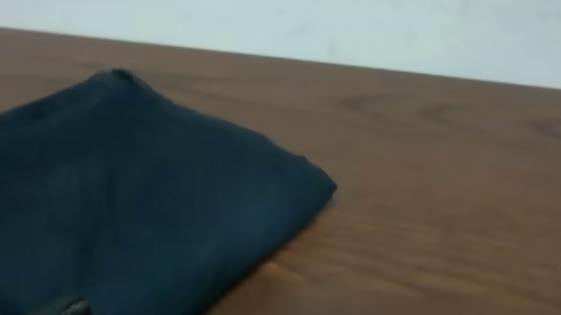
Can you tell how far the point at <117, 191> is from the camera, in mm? 331
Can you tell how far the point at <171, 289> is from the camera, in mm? 276
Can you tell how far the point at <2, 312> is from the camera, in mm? 263
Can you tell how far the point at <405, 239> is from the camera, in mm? 357
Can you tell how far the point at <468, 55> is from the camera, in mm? 564
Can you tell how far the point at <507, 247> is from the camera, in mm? 348
